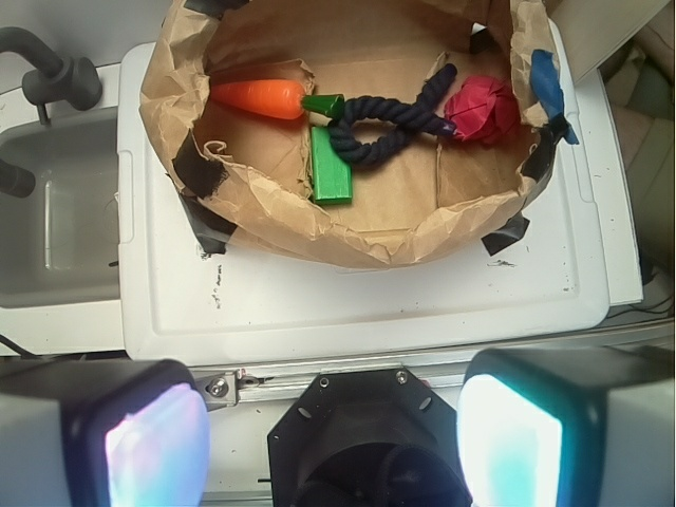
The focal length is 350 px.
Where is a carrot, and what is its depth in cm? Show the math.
Location: (268, 97)
Edge pixels: (257, 80), (257, 113)
Apparent span = 113 - 80 = 33 px
Physical span ≈ 2.5 cm
Distance = focal length * physical span / apparent span = 350 * 2.5 / 33 = 26.5 cm
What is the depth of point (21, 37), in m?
0.243
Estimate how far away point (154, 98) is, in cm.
20.4
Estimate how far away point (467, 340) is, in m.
0.286
